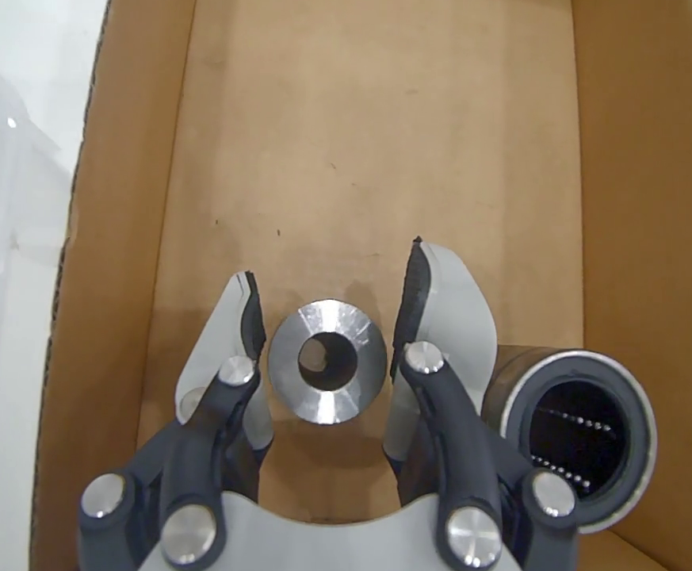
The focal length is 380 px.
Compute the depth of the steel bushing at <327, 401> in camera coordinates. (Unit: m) 0.115 m.
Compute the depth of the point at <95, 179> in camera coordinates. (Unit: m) 0.110 m.
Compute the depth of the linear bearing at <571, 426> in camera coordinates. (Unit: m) 0.123 m.
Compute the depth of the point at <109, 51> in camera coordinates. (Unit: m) 0.110 m.
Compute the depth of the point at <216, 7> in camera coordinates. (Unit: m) 0.177 m.
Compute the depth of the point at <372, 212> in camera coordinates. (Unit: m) 0.179 m.
